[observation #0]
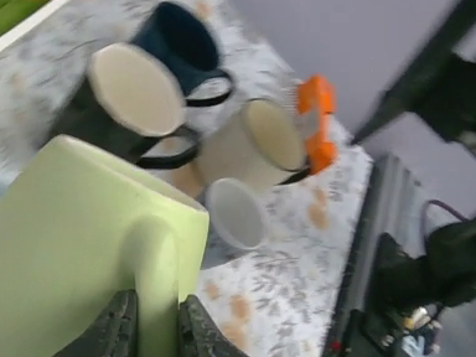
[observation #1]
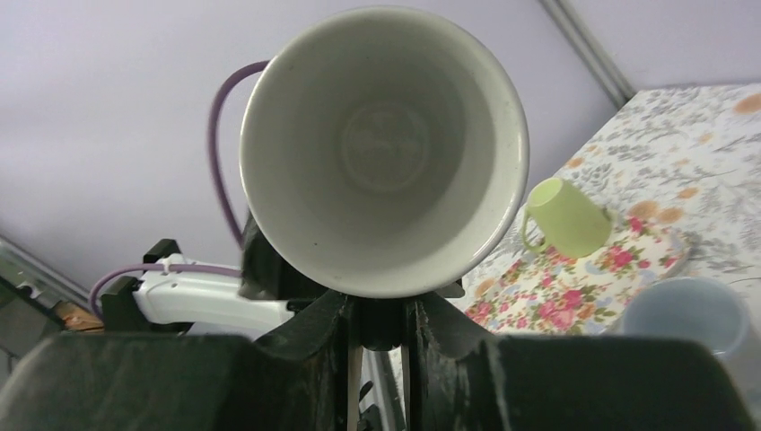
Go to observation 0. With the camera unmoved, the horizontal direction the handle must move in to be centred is right.
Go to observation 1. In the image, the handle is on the right.
